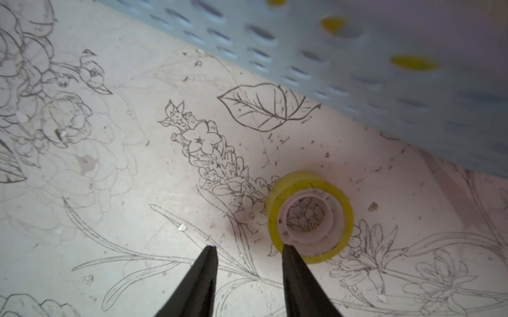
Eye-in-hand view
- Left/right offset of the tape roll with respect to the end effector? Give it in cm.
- For the tape roll: 4.3 centimetres to the right.
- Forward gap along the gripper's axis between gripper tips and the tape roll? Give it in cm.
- Estimated 1.6 centimetres.
